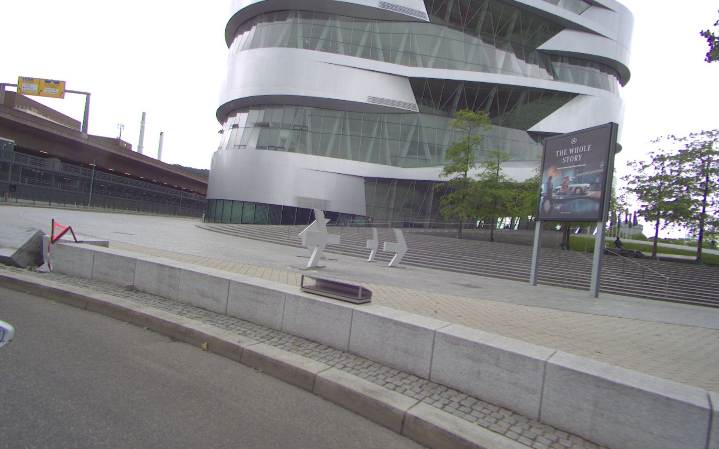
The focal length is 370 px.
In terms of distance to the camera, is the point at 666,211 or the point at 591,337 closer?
the point at 591,337

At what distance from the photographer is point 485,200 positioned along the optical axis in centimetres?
3545

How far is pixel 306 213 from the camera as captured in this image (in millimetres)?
55234

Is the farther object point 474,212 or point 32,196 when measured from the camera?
point 32,196

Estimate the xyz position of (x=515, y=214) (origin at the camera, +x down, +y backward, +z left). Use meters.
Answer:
(-2.02, -38.09, -15.92)

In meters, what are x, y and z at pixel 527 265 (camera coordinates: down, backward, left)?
(1.84, -22.79, -10.22)

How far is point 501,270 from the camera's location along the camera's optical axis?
21.0m

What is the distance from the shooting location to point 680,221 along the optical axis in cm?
3021

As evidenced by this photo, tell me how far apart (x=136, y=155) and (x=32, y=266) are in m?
78.9

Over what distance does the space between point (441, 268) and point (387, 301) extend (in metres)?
13.7

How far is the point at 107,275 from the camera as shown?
616cm

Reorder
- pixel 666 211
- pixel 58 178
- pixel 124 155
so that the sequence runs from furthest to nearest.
pixel 124 155 → pixel 58 178 → pixel 666 211

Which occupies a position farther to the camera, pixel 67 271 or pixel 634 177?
pixel 634 177

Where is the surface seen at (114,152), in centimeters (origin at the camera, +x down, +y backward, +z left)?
(-1451, -6761, 4516)

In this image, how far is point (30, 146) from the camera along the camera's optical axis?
2188 inches

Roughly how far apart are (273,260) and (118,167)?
79262 mm

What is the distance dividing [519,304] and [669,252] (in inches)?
1592

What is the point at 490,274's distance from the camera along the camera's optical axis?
19867 millimetres

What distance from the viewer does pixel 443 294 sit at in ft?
30.5

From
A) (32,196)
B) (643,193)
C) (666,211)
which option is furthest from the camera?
(32,196)

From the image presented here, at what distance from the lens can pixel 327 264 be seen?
46.3 feet

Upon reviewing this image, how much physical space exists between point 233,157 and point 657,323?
57531 mm

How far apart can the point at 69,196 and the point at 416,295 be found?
222 ft
